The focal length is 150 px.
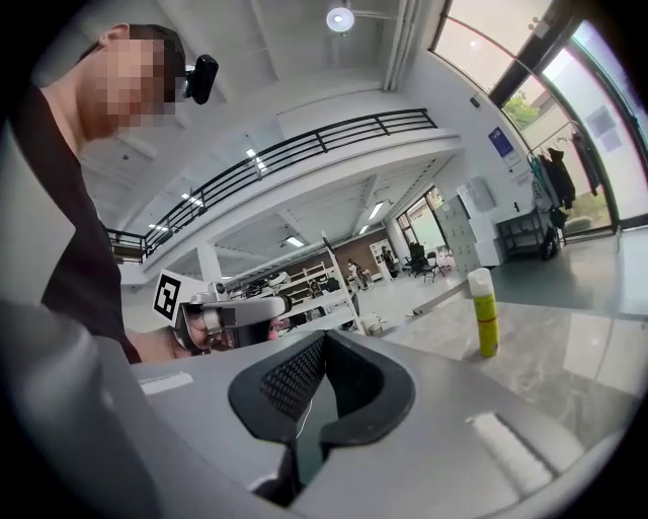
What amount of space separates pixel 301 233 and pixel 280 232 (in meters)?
0.608

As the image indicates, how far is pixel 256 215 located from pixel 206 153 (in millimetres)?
3933

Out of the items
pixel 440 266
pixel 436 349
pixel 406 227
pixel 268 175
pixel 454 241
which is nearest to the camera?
pixel 436 349

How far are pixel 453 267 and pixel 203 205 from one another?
21.339ft

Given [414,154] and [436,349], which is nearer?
[436,349]

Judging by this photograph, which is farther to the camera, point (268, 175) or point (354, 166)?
point (268, 175)

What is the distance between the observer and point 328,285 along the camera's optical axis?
5.561 m

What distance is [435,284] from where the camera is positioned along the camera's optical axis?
3.361 metres

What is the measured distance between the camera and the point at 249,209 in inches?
90.12

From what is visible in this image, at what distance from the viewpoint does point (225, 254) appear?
361.7 cm

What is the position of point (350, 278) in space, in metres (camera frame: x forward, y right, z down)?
(5.386, 0.863, 0.817)

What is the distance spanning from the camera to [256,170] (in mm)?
2511

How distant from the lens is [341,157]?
2.135m

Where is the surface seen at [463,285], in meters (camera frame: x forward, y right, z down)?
(2.411, 2.714, 0.596)

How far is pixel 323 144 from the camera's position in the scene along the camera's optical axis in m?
2.442

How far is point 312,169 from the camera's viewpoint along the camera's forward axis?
7.161 feet

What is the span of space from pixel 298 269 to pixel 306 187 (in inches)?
171.50

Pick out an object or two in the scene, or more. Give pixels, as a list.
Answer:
- yellow-green bottle [487,312]
